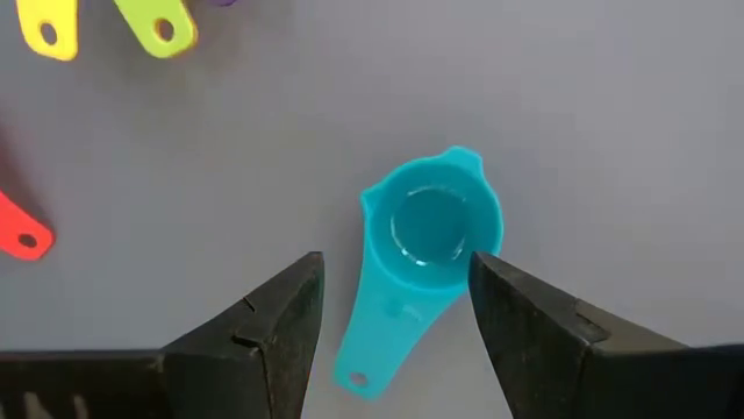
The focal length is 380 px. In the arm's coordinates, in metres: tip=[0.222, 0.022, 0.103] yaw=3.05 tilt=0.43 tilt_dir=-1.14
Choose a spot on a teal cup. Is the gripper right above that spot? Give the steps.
Teal cup: pixel (421, 255)
Where the gripper would land: (431, 248)
Gap right in the image ≈ -0.005 m
Gap up in the image ≈ -0.003 m
Image right, in the arm's axes = (cos(yaw), sin(yaw)) = (cos(3.05), sin(3.05)) = (-0.996, 0.091)
Image up, in the arm's axes = (-sin(yaw), cos(yaw)) = (-0.091, -0.996)
Move = gap right × image right + gap up × image up = -0.005 × (-0.996, 0.091) + (-0.003) × (-0.091, -0.996) = (0.005, 0.003) m
Goal = tip + move = (0.222, 0.022) + (0.005, 0.003) = (0.227, 0.025) m
Distance to move = √(0.005² + 0.003²) = 0.006 m
Lined up (within 0.02 m)? 0.006 < 0.02, so yes
